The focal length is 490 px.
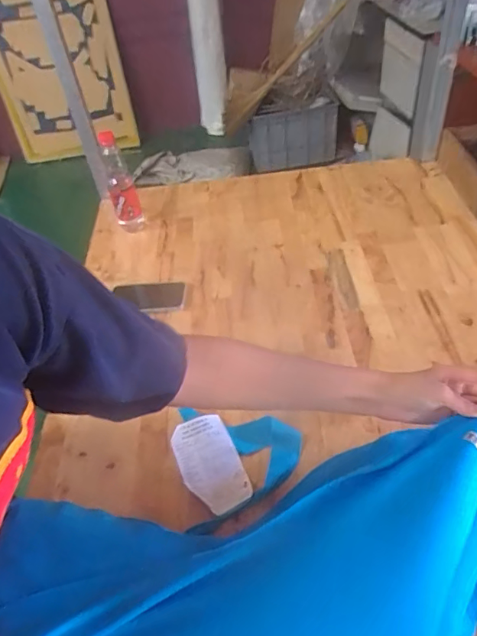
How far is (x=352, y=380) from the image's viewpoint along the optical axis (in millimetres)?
557

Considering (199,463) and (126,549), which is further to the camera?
(199,463)

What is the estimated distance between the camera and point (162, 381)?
437mm

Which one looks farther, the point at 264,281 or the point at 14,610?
the point at 264,281

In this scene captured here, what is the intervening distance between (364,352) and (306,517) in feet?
1.04

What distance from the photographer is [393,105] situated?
8.095 ft

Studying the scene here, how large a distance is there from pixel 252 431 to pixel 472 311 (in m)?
0.43

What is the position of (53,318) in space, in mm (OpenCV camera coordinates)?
(-130, 0, 343)

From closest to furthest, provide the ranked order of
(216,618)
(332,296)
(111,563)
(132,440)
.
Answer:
(216,618) → (111,563) → (132,440) → (332,296)

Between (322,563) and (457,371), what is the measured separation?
264 millimetres

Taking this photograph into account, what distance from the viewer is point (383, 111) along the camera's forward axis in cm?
255.1

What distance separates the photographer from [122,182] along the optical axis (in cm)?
100.3

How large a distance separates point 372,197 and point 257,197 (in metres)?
0.26

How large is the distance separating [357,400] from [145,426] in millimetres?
324

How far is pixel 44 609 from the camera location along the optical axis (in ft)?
1.69

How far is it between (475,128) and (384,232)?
1331 mm

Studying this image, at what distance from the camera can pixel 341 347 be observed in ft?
2.57

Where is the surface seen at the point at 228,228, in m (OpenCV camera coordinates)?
(-0.023, -0.196, 1.060)

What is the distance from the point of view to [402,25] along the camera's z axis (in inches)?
81.92

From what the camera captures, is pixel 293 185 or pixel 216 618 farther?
pixel 293 185

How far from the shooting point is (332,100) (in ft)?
8.73

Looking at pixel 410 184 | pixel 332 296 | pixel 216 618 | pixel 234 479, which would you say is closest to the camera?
pixel 216 618

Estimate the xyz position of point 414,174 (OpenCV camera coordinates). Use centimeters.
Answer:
(39.9, -32.5, 110.1)
